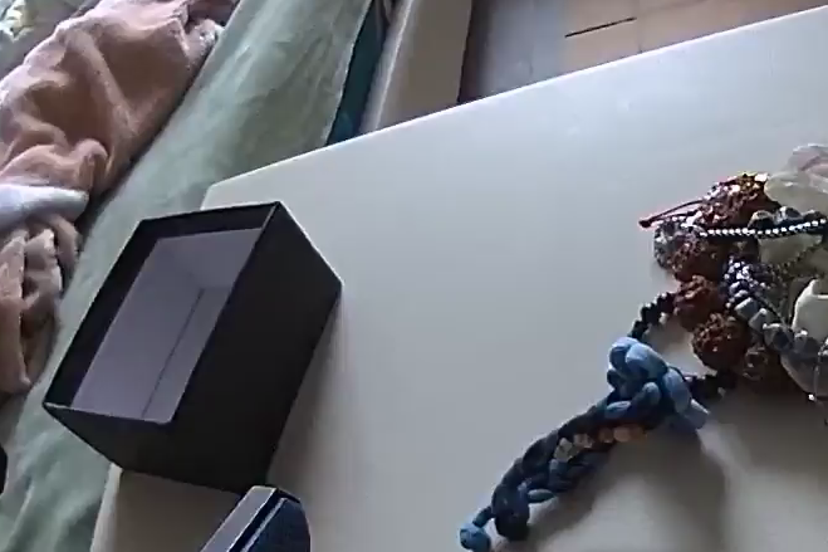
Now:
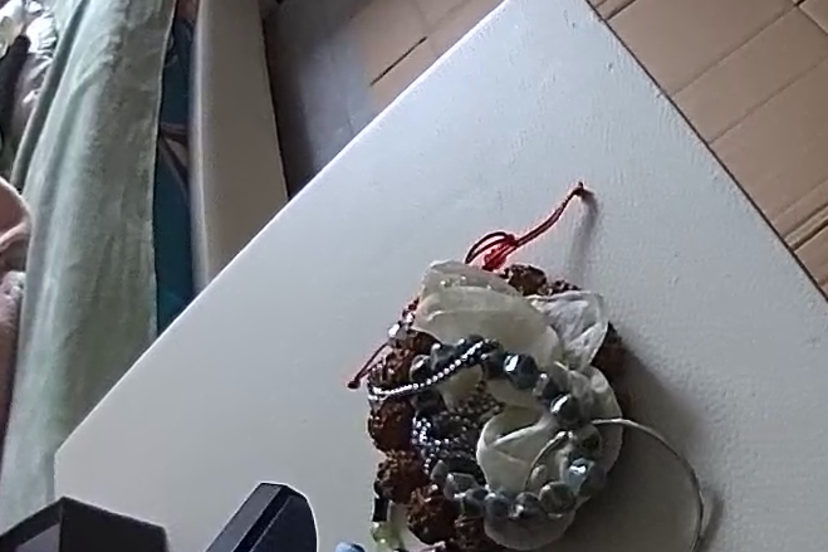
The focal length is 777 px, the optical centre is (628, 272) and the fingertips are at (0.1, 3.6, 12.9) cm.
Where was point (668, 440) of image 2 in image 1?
out of view
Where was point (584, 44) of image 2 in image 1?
out of view
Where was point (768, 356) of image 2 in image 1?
out of view
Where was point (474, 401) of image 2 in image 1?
[790, 266]
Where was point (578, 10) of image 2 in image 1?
out of view
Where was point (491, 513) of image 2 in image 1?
[798, 348]
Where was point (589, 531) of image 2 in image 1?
out of view
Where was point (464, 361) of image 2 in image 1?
[806, 228]
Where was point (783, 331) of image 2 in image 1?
out of view
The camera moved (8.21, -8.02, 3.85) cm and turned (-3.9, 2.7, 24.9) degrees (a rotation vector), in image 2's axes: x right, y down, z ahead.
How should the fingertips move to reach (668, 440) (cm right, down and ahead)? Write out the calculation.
Same point in image 1: out of view, so can't triangulate
Depth by eye ≈ 21.3 cm
Right of the camera = (x − centre x) × depth / focal length = (668 − 628) × 21.3 / 777 = 1.1 cm
Down from the camera = (y − centre y) × depth / focal length = (440 − 272) × 21.3 / 777 = 4.6 cm
Offset = (right, down, depth) − fingertips = (1.1, 4.6, 21.3) − (0.1, 3.6, 12.9) = (1.0, 1.0, 8.4) cm
Would the fingertips close on that exact spot? no
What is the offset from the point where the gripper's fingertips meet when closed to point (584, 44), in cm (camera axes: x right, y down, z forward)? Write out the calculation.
Same point in image 1: out of view, so can't triangulate
Depth by eye ≈ 29.6 cm
Right of the camera ≈ -1.7 cm
Down from the camera ≈ -9.0 cm
Offset = (right, down, depth) − fingertips = (-1.7, -9.0, 29.6) − (0.1, 3.6, 12.9) = (-1.8, -12.6, 16.7) cm
Would the fingertips close on that exact spot? no
